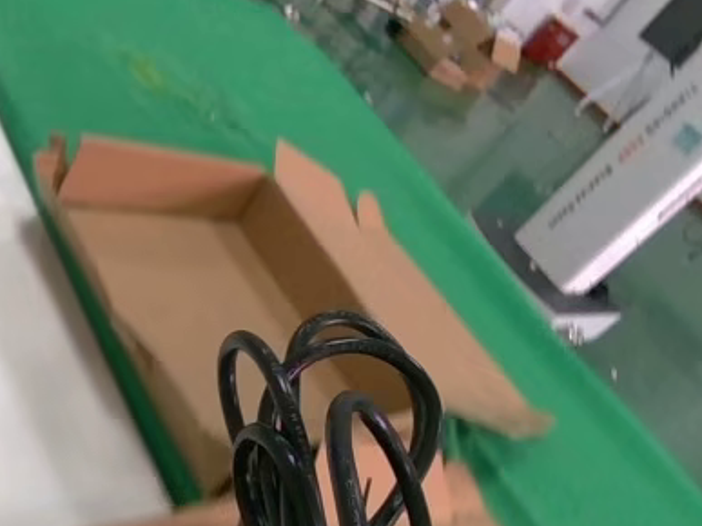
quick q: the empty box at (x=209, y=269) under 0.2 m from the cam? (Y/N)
N.
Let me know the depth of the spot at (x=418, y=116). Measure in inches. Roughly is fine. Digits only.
165
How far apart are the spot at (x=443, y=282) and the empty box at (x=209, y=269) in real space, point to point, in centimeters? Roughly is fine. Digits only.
32
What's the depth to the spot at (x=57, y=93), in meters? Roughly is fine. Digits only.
0.58
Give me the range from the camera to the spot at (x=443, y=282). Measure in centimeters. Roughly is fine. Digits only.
77
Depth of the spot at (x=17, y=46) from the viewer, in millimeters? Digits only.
595
